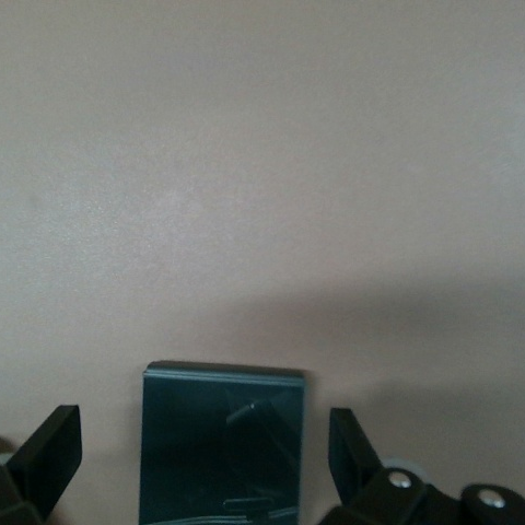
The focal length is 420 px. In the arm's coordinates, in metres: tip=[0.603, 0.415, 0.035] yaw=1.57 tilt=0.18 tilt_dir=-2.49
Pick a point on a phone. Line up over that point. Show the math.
Phone: at (224, 443)
Going straight down, the gripper lands at: (218, 398)
Error right in the picture ≈ 0.002 m
Error up in the picture ≈ -0.021 m
Picture right, in the arm's axes = (cos(yaw), sin(yaw)) = (cos(1.57), sin(1.57)) = (0.001, 1.000)
Picture up, in the arm's axes = (-sin(yaw), cos(yaw)) = (-1.000, 0.001)
Move = error right · picture right + error up · picture up = 0.002 · (0.001, 1.000) + (-0.021) · (-1.000, 0.001) = (0.021, 0.002) m
Target = tip + move = (0.603, 0.415) + (0.021, 0.002) = (0.624, 0.417) m
Length of the move = √(0.021² + 0.002²) = 0.021 m
Lined up to begin with (within 0.02 m)? 0.021 ≥ 0.02, so no
